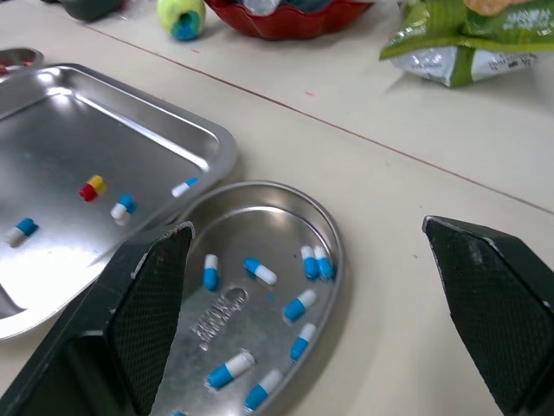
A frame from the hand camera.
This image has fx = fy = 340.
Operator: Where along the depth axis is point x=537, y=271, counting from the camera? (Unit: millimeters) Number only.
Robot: 65
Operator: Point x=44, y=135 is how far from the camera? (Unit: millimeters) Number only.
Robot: 328
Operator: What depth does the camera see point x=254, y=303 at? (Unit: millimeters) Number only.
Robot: 194
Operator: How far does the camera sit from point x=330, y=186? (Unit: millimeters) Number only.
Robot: 247
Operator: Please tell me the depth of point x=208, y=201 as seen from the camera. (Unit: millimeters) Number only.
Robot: 226
